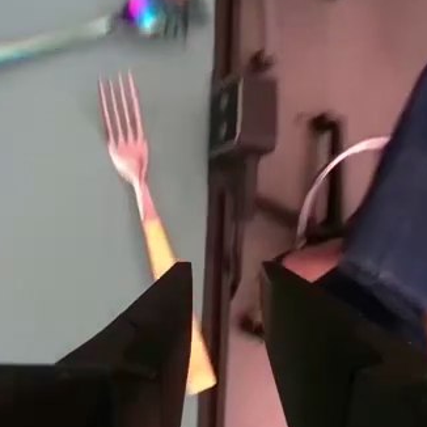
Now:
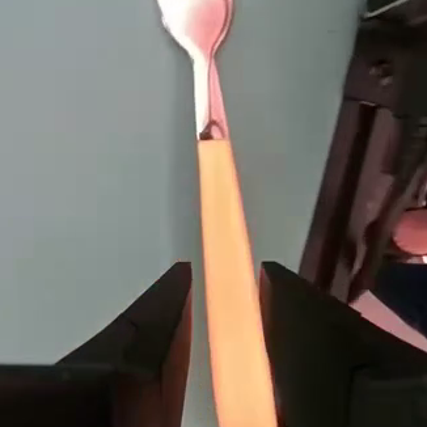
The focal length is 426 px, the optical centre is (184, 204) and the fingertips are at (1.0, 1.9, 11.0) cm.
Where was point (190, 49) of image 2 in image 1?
[131, 178]
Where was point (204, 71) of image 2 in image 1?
[140, 187]
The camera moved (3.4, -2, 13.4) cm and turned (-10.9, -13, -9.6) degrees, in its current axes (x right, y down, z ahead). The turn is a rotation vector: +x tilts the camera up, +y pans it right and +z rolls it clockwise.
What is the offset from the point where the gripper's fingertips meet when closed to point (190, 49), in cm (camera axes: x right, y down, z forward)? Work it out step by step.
In image 1: (131, 178)
Lens distortion: small
With the camera's turn undone = (131, 178) rotated by (10.9, 13, 9.6) degrees = (240, 94)
Disparity in x = 240 − 190 = 50 px
Pixels from centre = 240 − 184 = 56 px
Depth = (focal length × move right − pixels from centre × move ahead) ÷ disparity = (426 × 3.4 − 56 × 13.4) ÷ 50 = (1448.4 − 750.4) ÷ 50 = 698 ÷ 50 = 14.0 cm
Right of the camera = (x − centre x) × depth ÷ focal length = (190 − 184) × 14.0 ÷ 426 = 0.2 cm
Down from the camera = (y − centre y) × depth ÷ focal length = (49 − 204) × 14.0 ÷ 426 = -5.1 cm
Offset = (right, down, depth) − fingertips = (0.2, -5.1, 14.0) − (1.0, 1.9, 11.0) = (-0.8, -7.0, 3.0) cm
Between the fingers? no
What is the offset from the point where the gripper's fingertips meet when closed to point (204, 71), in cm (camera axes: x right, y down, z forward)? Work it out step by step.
In image 1: (140, 187)
Lens distortion: small
With the camera's turn undone = (140, 187) rotated by (10.9, 13, 9.6) degrees = (248, 105)
Disparity in x = 248 − 204 = 44 px
Pixels from centre = 248 − 184 = 64 px
Depth = (focal length × move right − pixels from centre × move ahead) ÷ disparity = (426 × 3.4 − 64 × 13.4) ÷ 44 = (1448.4 − 857.6) ÷ 44 = 590.8 ÷ 44 = 13.4 cm
Right of the camera = (x − centre x) × depth ÷ focal length = (204 − 184) × 13.4 ÷ 426 = 0.6 cm
Down from the camera = (y − centre y) × depth ÷ focal length = (71 − 204) × 13.4 ÷ 426 = -4.2 cm
Offset = (right, down, depth) − fingertips = (0.6, -4.2, 13.4) − (1.0, 1.9, 11.0) = (-0.4, -6.1, 2.4) cm
Between the fingers? no
